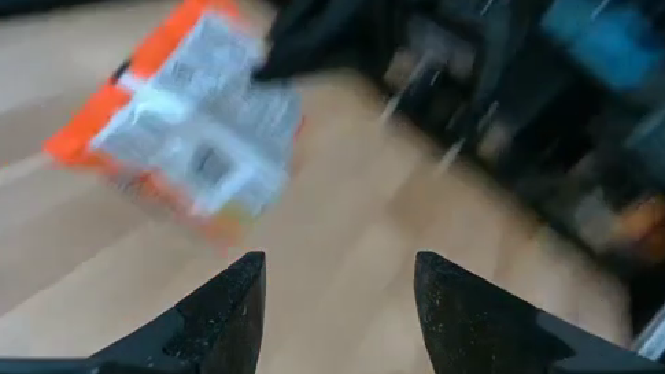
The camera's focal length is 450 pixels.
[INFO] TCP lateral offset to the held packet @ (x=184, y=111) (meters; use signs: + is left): +0.070
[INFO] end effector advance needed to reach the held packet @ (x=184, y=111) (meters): 0.135
